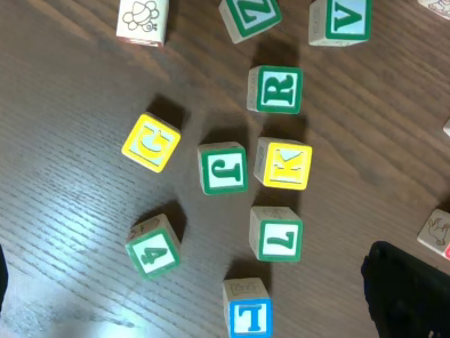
end effector to the pale picture cube near (142, 6) axial	17.6 cm
range to the yellow cube near (152, 142) from gripper tips	15.4 cm
TCP lateral offset to the pale picture cube near (142, 6)	2.5 cm to the left
